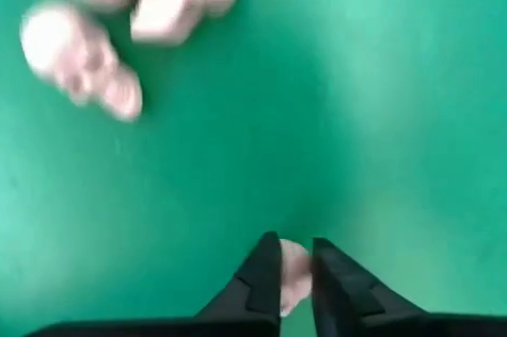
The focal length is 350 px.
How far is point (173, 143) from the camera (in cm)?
11.2
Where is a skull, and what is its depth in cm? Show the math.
Location: (70, 57)
Edge pixels: (62, 90), (107, 34)
Size in the image = sqrt((107 - 62)^2 + (90 - 34)^2) = 72 px
Actual size ≈ 2.0 cm
Distance from the camera = focal length * actual size / size in the image = 350 * 2.0 / 72 = 9.7 cm
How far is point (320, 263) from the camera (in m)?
0.09
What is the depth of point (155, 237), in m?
0.12
